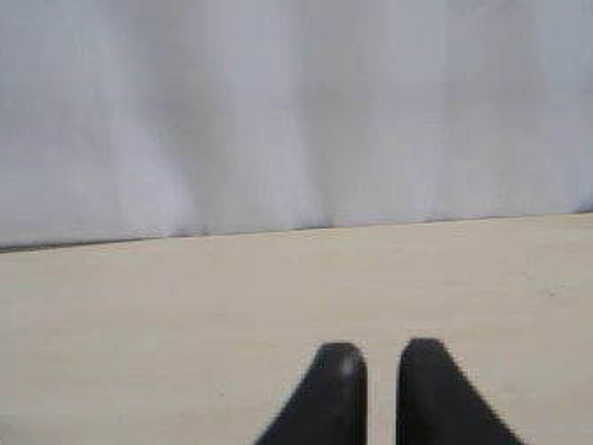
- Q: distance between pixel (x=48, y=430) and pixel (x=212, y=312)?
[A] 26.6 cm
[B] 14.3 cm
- B
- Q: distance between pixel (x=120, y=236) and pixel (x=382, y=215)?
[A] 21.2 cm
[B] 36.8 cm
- A
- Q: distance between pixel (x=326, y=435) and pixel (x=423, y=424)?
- 1.1 cm
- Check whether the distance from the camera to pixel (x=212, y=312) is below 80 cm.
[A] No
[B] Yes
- B
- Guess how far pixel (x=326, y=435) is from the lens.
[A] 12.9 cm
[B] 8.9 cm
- B
